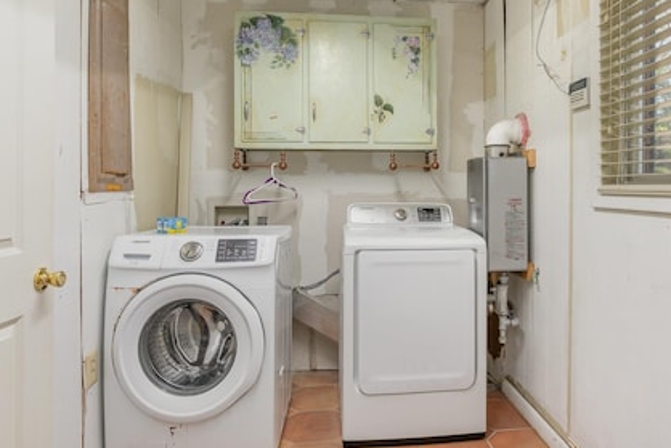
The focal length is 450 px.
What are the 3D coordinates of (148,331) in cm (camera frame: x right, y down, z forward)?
(-76, 44, 206)

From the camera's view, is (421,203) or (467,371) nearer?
(467,371)

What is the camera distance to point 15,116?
1.23m

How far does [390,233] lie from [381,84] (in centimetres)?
96

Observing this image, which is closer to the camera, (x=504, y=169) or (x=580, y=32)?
(x=580, y=32)

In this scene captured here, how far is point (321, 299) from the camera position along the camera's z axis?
299 cm

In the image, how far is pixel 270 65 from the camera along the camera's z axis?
2.63m

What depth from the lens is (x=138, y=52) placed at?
2.27m

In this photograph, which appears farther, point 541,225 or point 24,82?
point 541,225

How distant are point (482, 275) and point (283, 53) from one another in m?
1.67

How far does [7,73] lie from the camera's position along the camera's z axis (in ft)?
3.92

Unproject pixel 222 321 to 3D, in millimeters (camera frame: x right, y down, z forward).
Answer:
(-484, 424, 2135)

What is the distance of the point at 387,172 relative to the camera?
2.94 m

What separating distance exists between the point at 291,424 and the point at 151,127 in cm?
166

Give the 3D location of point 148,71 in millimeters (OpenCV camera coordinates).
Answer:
(-934, -786, 2392)

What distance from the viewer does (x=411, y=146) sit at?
268 centimetres

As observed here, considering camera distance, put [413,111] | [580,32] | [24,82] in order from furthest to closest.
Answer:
[413,111] > [580,32] > [24,82]

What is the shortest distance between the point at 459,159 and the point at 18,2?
237 centimetres

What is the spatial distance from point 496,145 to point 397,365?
1.18 metres

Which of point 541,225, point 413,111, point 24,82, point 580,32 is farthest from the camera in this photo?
point 413,111

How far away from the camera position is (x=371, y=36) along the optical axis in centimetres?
259

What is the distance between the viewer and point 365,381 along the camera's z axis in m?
2.08

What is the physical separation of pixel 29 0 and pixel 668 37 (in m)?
1.81
